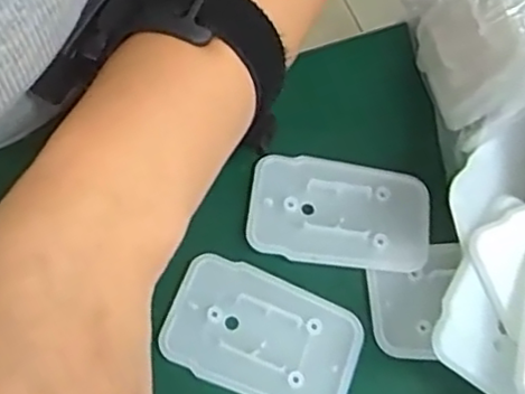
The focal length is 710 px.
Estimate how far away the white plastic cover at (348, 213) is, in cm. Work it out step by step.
Edges: (248, 205), (429, 225)
Physical size ≈ 7.2 cm
Size in pixels = √((429 − 248)² + (225 − 205)²) = 182 px
Depth = focal length × physical size / size in pixels = 710 × 7.2 / 182 = 28.1 cm
